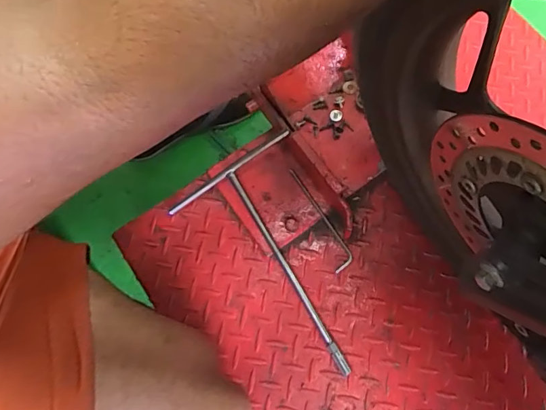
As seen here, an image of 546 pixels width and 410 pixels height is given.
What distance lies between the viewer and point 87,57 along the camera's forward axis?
0.133 meters

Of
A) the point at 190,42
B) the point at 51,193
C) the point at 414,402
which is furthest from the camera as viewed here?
the point at 414,402

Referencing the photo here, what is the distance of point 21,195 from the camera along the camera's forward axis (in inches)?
5.69

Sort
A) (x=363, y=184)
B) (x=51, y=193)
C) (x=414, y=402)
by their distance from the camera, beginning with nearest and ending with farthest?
(x=51, y=193) < (x=414, y=402) < (x=363, y=184)

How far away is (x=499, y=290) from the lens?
28.8cm

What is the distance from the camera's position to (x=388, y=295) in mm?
537

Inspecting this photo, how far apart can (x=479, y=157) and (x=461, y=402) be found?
0.351 meters

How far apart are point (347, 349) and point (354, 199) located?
0.193 metres

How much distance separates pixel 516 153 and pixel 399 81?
0.156 m

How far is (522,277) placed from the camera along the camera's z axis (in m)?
0.263

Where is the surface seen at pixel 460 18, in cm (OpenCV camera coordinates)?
(13.8, -13.7, 28.8)

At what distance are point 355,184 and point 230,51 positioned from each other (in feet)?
1.504

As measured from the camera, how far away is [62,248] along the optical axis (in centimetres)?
49.5

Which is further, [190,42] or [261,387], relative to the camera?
[261,387]

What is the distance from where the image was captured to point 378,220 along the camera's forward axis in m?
0.564

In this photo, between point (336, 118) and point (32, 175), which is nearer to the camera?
point (32, 175)

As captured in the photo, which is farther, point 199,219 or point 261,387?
point 199,219

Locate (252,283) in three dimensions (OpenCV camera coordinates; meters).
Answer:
(-0.023, 0.100, 0.563)

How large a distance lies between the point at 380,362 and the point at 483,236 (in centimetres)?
23.4

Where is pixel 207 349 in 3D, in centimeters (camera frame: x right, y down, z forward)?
(-6.4, 15.0, 46.8)

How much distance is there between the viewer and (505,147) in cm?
25.1

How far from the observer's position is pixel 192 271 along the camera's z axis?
22.74 inches

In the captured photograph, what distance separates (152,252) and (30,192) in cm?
45.8
